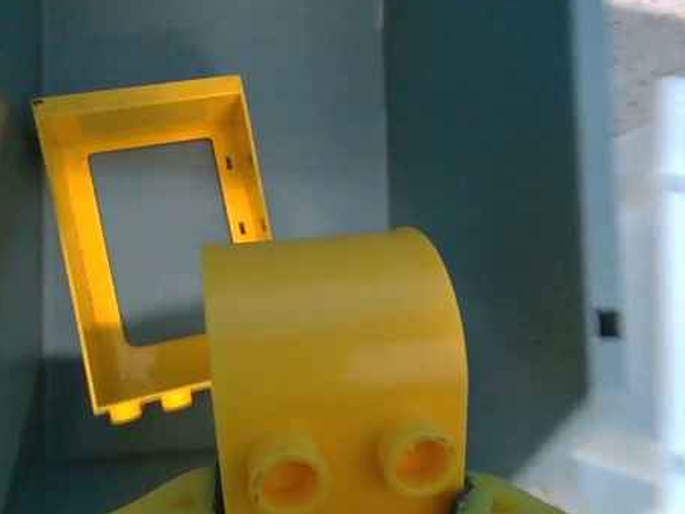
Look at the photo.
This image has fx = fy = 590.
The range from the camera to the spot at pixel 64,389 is 7.8 in.
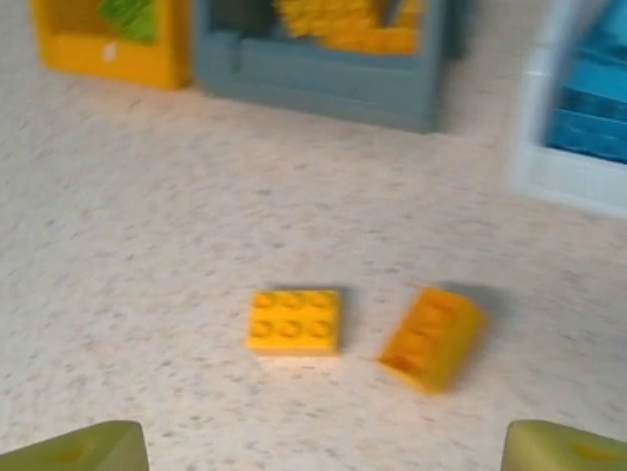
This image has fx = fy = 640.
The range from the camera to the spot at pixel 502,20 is 16.2 in.
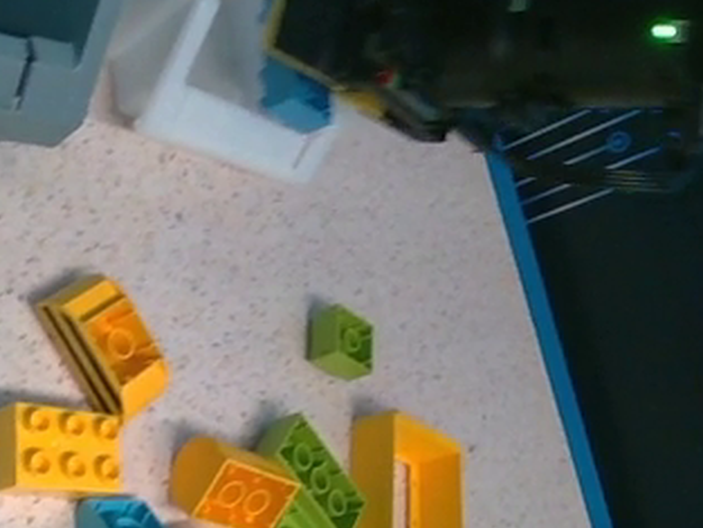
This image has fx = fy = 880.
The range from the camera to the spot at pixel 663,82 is 12.6 in.
